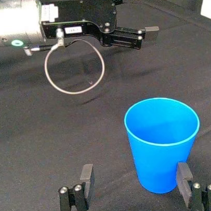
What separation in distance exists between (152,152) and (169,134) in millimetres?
56

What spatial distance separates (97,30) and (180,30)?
287mm

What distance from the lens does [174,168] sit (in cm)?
18.0

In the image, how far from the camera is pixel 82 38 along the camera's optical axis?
490 mm

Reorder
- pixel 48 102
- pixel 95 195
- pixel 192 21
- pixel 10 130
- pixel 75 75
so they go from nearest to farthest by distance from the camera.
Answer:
pixel 95 195, pixel 10 130, pixel 48 102, pixel 75 75, pixel 192 21

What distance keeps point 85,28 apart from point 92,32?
1.2cm

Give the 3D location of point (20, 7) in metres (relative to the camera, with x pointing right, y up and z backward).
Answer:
(-0.101, 0.117, -0.251)

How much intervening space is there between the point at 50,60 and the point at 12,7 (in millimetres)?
186

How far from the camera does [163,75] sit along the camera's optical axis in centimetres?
35.3

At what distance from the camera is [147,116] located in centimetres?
20.5

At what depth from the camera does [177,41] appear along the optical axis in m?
0.43

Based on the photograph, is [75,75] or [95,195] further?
[75,75]

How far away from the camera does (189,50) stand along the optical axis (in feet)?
1.31

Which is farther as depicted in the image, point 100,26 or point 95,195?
point 100,26

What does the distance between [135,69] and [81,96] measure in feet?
0.38

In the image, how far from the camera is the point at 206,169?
8.72 inches

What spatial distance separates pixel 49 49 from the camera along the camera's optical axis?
1.043ft

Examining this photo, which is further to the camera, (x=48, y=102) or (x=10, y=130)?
(x=48, y=102)

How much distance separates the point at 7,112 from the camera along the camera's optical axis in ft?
1.11

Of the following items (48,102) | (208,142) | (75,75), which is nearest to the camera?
(208,142)

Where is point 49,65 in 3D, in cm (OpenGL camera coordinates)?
(-11.2, 8.0, -42.0)

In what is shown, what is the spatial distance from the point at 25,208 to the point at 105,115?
0.15 meters

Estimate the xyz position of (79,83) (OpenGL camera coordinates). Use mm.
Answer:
(-45, 39, -367)
